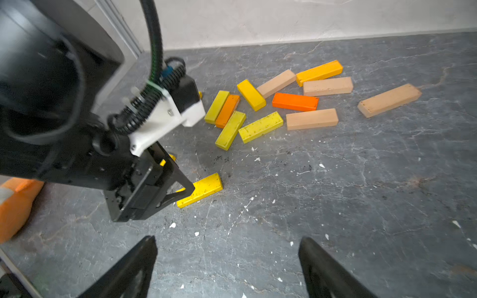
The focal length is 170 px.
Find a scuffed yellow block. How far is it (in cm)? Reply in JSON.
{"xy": [270, 122], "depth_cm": 34.3}
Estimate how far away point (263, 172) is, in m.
0.312
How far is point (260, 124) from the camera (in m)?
0.348
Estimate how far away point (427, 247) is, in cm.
20.9
